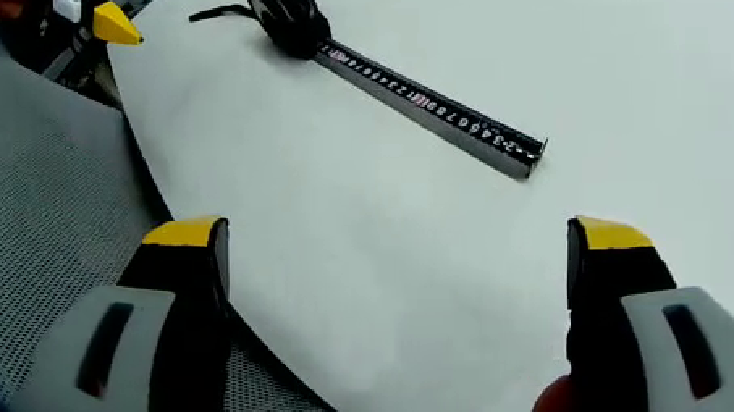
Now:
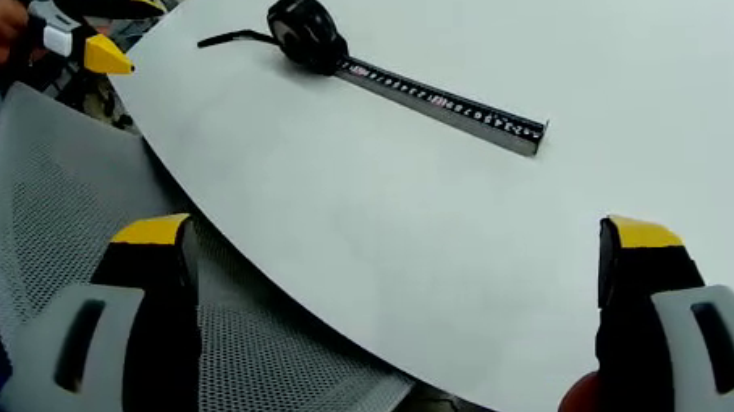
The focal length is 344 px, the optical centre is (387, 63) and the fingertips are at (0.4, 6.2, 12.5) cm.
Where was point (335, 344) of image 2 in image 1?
[271, 367]
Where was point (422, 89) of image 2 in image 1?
[403, 84]
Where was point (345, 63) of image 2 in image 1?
[325, 47]
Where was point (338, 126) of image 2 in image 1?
[314, 120]
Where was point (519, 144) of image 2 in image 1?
[510, 163]
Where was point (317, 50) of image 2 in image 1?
[292, 30]
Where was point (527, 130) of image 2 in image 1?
[521, 147]
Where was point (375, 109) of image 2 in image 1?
[354, 102]
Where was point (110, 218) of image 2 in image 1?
[79, 201]
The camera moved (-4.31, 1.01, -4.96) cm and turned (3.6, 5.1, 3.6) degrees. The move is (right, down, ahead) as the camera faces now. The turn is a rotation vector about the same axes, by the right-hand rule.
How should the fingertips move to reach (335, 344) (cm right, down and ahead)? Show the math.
Same point in image 1: (271, 367)
Lens distortion: too large to triangulate
Estimated depth ≈ 19.3 cm
Right of the camera ≈ -4.0 cm
Down from the camera ≈ 21.3 cm
Offset = (right, down, depth) - fingertips = (-4.0, 21.3, 19.3) - (0.4, 6.2, 12.5) = (-4.4, 15.1, 6.8) cm
Would closing now pinch that exact spot? no
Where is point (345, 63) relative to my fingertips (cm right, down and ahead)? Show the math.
Same point in image 1: (325, 47)
Lens distortion: small
Corrected for the turn = (325, 47) rotated by (-3.6, -5.1, -3.6) degrees = (293, 73)
Disparity in x = 293 - 345 = -52 px
Pixels from centre = 293 - 387 = -94 px
Depth = (focal length × move right - pixels from centre × move ahead) / disparity = (344 × (-4.31) - (-94) × (-4.96)) / (-52) = (-1482.64 - 466.24) / (-52) = -1948.88 / (-52) = 37.5 cm
Right of the camera ≈ -4.7 cm
Down from the camera ≈ 0.1 cm
Offset = (right, down, depth) - fingertips = (-4.7, 0.1, 37.5) - (0.4, 6.2, 12.5) = (-5.1, -6.1, 25.0) cm
Would closing now pinch that exact spot? no
